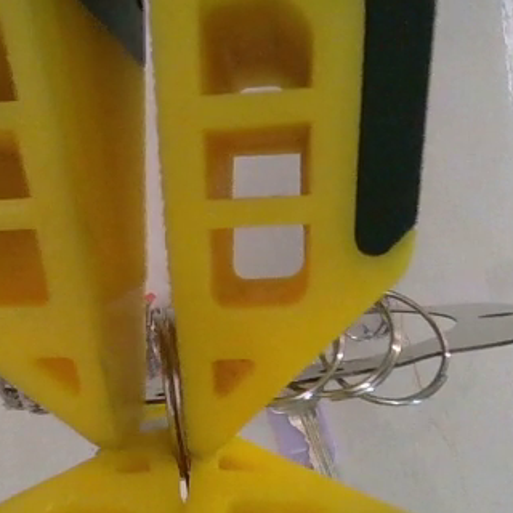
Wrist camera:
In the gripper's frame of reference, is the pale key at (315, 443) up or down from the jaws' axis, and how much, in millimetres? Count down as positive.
113

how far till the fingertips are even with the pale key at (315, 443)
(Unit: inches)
4.7

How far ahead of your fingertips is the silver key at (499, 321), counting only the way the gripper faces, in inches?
5.4

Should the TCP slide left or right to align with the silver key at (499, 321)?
right

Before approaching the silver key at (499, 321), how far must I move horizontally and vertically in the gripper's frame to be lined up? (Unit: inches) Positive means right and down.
4.8, 2.6

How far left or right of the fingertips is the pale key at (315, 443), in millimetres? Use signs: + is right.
52

